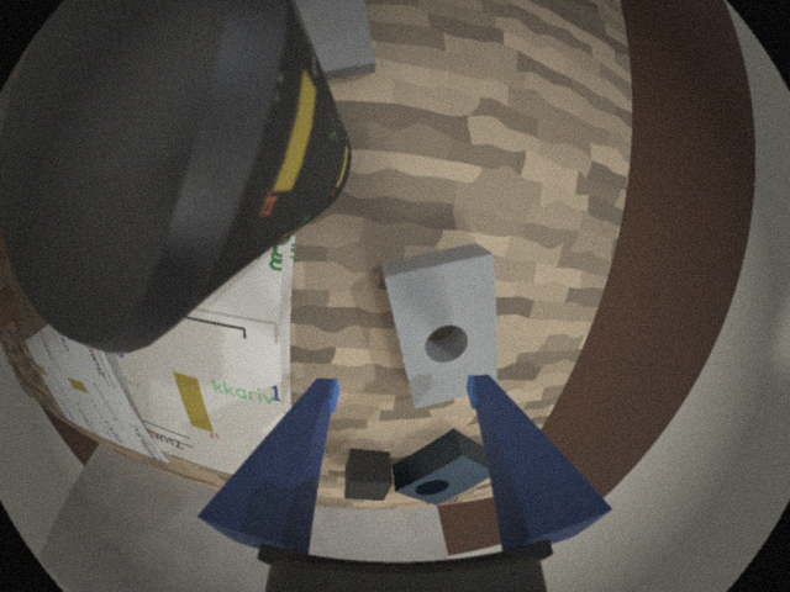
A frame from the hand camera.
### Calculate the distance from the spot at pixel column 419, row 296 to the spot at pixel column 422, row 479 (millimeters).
157

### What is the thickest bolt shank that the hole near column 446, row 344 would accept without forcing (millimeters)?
24

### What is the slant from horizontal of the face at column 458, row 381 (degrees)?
0

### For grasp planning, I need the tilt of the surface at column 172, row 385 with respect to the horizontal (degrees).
0

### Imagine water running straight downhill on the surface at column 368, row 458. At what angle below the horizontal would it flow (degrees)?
90

